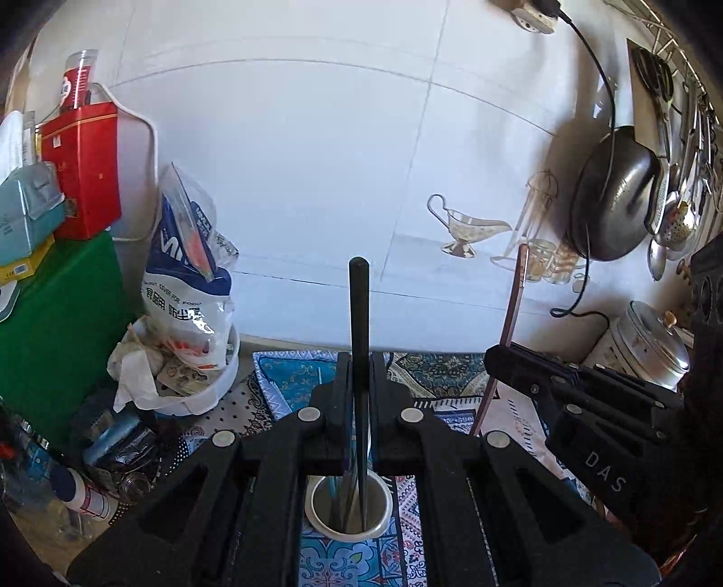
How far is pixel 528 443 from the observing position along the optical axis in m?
0.393

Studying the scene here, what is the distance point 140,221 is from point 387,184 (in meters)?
0.364

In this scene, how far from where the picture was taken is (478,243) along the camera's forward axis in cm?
36.1

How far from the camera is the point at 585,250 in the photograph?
31.3 centimetres

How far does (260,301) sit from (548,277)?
47.6 cm

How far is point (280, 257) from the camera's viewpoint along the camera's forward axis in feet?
1.200

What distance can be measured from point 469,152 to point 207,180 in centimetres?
32.9

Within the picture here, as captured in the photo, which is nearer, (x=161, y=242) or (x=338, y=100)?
(x=161, y=242)

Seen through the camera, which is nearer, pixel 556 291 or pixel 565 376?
pixel 565 376

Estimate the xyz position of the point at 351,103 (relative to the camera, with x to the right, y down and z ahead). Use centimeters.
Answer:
(-1.1, -20.7, 25.6)

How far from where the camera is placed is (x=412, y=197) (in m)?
0.324

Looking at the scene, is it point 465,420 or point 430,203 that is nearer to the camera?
point 430,203

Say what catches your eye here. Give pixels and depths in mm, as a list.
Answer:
- black chopstick [359,325]: 105 mm

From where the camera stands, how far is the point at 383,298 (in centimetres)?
41.1

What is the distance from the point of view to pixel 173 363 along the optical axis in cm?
32.6

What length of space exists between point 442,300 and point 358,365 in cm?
33.3

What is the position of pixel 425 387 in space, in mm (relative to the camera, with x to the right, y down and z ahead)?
(117, 178, 484)

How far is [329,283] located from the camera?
0.393 m
